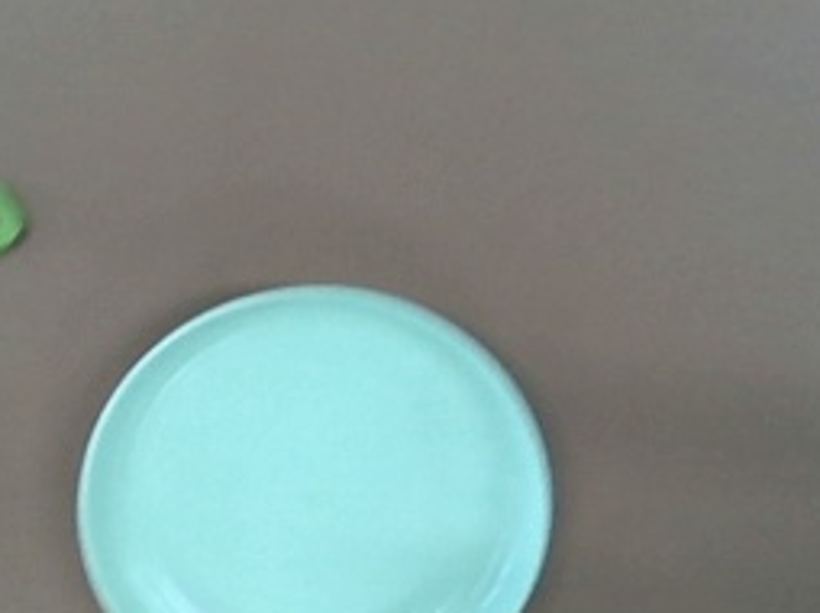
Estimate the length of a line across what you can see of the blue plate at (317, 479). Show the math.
True size: about 19.9 cm
Edges: (79, 506), (550, 506)
Size in pixels = 550 - 79 = 471 px
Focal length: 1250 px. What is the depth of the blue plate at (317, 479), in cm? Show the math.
Depth = focal length * true size / size in pixels = 1250 * 19.9 / 471 = 52.8 cm
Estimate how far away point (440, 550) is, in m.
0.55
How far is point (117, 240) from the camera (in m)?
0.53
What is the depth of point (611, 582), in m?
0.56
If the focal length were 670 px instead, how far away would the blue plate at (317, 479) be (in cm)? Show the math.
Depth = focal length * true size / size in pixels = 670 * 19.9 / 471 = 28.3 cm
